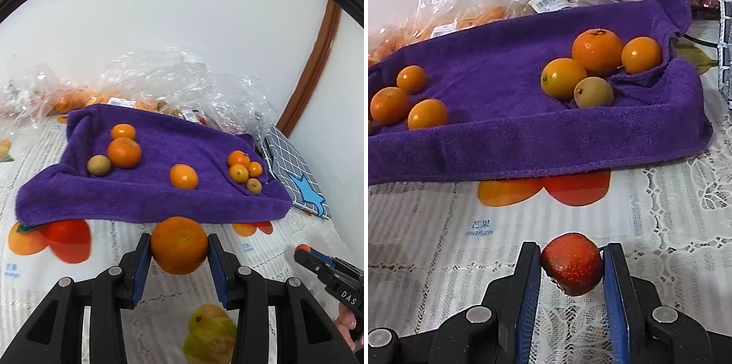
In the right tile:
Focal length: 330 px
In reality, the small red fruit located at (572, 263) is 2.3 cm wide.
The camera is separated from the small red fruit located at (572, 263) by 11.0 cm.
